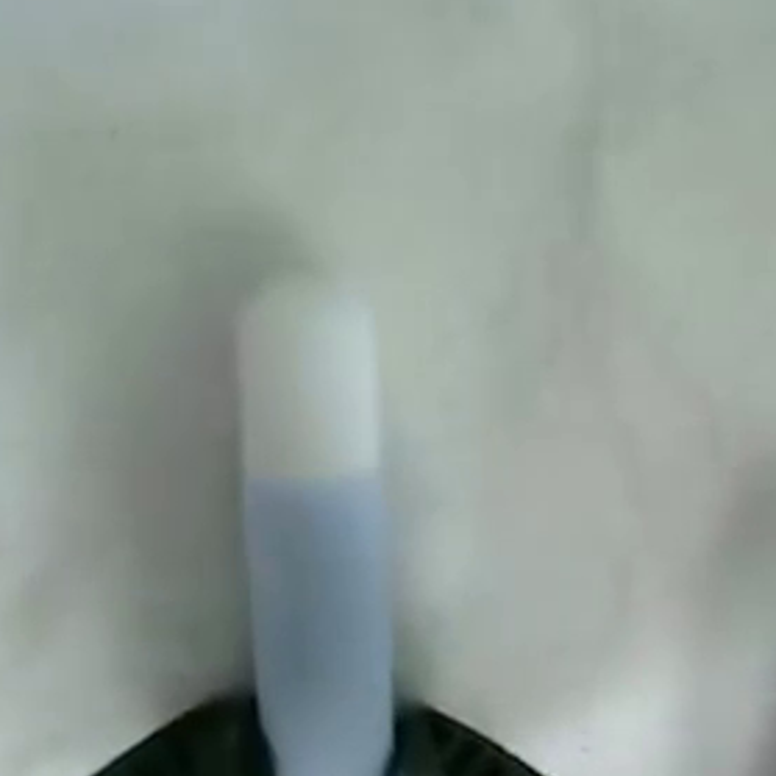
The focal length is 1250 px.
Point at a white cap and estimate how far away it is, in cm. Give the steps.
Position in the image: (310, 360)
Opposite edges: (304, 276), (313, 476)
Size in the image = sqrt((313 - 304)^2 + (476 - 276)^2) = 200 px
Actual size ≈ 1.9 cm
Distance from the camera = focal length * actual size / size in the image = 1250 * 1.9 / 200 = 11.9 cm
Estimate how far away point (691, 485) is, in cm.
13.8
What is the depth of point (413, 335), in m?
0.127
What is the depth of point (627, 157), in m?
0.122
